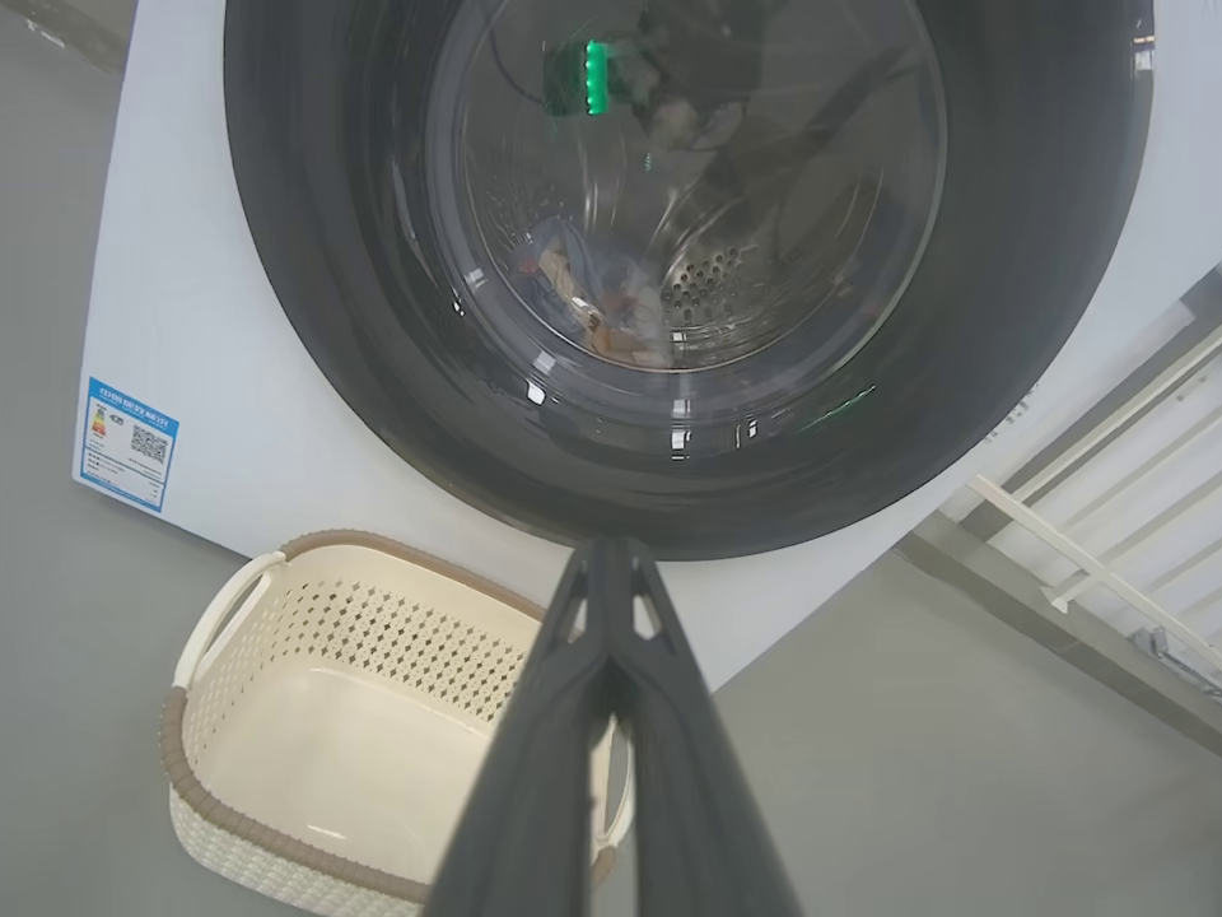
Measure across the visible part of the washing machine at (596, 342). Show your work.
Actual size ≈ 68.1 cm
Edge pixels: (85, 342), (1120, 342)
Apparent size = 1120 − 85 = 1035 px
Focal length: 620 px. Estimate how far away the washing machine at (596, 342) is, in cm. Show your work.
Distance = focal length × actual size / apparent size = 620 × 68.1 / 1035 = 40.8 cm
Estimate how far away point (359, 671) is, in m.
0.504
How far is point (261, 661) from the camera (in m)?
0.450
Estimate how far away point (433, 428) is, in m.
0.398
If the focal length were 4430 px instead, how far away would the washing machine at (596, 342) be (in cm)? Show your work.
Distance = focal length × actual size / apparent size = 4430 × 68.1 / 1035 = 291.5 cm
